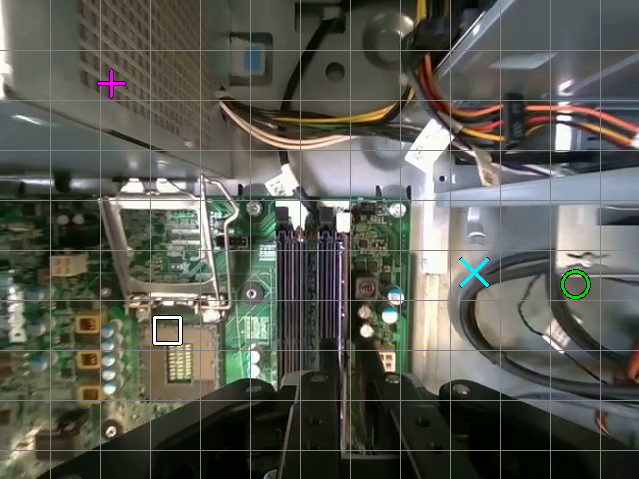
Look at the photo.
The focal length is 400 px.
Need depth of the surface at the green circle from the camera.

8.4 inches

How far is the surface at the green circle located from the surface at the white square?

8.6 inches

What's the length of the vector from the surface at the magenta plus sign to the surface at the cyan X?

7.6 inches

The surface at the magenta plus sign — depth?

3.3 inches

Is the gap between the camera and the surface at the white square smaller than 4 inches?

No

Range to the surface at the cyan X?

8.5 inches

